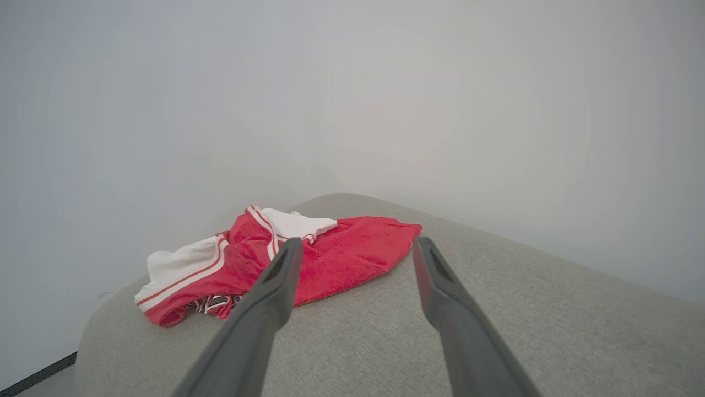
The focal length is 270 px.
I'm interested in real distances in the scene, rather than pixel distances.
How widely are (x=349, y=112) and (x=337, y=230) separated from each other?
0.397m

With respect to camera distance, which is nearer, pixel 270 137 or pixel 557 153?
pixel 557 153

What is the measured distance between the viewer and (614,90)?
33.0 cm

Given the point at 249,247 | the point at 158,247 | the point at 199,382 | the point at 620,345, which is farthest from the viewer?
the point at 158,247

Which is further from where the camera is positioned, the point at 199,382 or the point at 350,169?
the point at 350,169

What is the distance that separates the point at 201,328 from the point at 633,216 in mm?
569

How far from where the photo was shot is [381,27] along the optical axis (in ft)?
1.796

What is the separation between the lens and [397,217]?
1.554 feet

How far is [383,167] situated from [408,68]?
0.238 meters

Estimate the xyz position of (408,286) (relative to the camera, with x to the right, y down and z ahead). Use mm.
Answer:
(66, 102, 309)

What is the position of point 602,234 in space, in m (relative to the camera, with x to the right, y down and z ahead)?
(0.370, 0.054, 0.386)

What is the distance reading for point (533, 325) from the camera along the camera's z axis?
250mm

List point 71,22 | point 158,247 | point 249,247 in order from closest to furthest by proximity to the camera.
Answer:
point 249,247, point 71,22, point 158,247

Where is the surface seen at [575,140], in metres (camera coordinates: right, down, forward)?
(0.321, -0.081, 0.377)

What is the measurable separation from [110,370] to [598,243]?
0.650 m

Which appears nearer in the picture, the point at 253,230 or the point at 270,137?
the point at 253,230

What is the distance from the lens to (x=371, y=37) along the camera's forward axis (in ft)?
1.884

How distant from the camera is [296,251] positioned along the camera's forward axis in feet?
0.308

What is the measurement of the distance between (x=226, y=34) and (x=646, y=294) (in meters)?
1.001

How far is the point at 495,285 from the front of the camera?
0.302 m

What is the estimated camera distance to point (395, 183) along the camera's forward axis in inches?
26.59

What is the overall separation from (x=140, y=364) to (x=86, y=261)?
0.728 m

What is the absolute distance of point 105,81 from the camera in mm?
655
